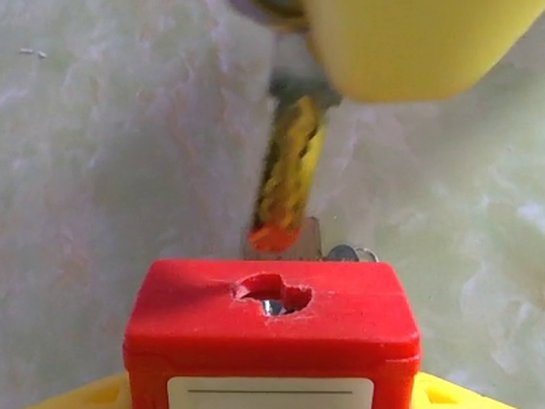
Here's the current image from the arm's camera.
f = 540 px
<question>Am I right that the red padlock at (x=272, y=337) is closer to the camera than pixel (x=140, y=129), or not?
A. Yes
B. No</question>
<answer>A</answer>
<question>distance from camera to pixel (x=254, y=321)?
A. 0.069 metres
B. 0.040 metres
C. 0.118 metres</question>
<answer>A</answer>
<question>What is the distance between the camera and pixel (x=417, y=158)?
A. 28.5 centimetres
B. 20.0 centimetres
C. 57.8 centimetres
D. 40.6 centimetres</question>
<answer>A</answer>
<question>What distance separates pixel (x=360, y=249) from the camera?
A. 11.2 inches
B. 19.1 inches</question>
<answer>A</answer>
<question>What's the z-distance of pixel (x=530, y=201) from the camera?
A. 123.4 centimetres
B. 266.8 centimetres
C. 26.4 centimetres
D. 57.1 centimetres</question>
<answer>C</answer>
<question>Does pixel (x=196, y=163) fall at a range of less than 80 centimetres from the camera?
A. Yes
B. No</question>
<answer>A</answer>
